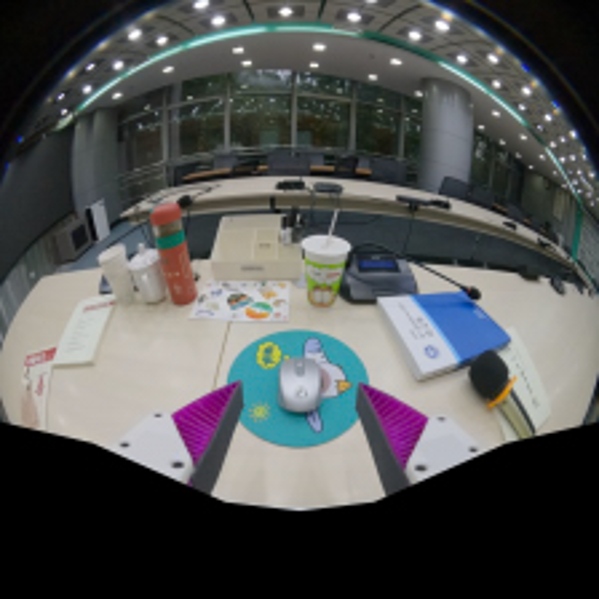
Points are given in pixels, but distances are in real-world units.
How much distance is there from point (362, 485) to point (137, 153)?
228.10 inches

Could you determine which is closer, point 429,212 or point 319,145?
point 429,212

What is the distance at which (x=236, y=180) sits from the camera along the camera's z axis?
199.1cm

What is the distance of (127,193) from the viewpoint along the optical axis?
11.765 feet

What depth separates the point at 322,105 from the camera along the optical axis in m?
3.59

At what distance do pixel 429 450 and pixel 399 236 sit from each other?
2686 mm

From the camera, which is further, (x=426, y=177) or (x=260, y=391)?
(x=426, y=177)

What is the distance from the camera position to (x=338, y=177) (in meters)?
2.49

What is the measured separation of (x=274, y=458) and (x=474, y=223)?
2161mm

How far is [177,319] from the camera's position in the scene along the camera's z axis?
1.467 ft

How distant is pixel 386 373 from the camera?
0.36 meters

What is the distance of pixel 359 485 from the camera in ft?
0.69

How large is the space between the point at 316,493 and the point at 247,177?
8.003 ft

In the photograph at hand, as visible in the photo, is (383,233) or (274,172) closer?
(274,172)

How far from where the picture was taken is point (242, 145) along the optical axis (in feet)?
12.83

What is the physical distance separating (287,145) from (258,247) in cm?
461.1

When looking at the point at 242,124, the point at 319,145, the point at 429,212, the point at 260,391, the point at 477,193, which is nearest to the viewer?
the point at 260,391

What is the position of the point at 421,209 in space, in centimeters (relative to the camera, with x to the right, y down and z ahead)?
(90.3, -66.2, 148.6)

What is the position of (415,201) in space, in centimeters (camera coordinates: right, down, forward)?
(83.0, -69.4, 142.6)

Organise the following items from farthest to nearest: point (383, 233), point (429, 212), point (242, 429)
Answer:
point (383, 233) > point (429, 212) > point (242, 429)

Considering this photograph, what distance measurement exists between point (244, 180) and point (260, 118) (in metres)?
3.01

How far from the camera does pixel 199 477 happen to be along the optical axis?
6.4 cm

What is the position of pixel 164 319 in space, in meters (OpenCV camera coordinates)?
(-0.294, 0.045, 0.446)
